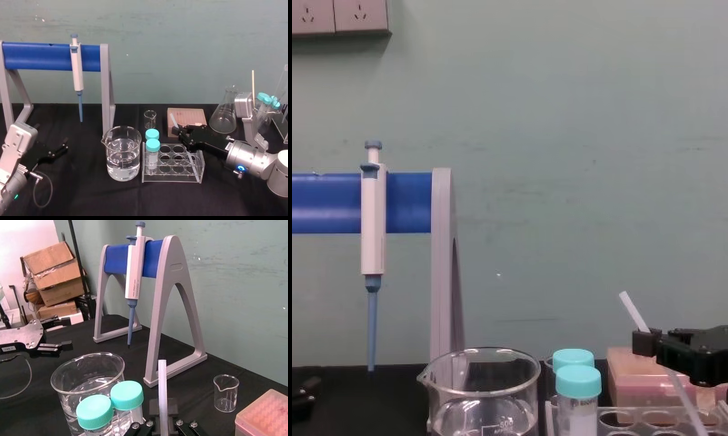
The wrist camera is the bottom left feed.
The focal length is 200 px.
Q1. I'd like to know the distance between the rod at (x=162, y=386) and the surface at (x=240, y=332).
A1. 64.6 cm

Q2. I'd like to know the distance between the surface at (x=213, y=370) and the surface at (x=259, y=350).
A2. 33.5 cm

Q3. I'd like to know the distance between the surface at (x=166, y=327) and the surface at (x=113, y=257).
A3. 61.7 cm

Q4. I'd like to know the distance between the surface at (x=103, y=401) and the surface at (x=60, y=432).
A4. 18.7 cm

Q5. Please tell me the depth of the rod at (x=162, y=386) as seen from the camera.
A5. 16.1 cm

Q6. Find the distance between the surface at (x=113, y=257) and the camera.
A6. 53.2 cm

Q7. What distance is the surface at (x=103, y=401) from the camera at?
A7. 20.3 cm

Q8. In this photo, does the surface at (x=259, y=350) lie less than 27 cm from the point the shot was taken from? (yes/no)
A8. no

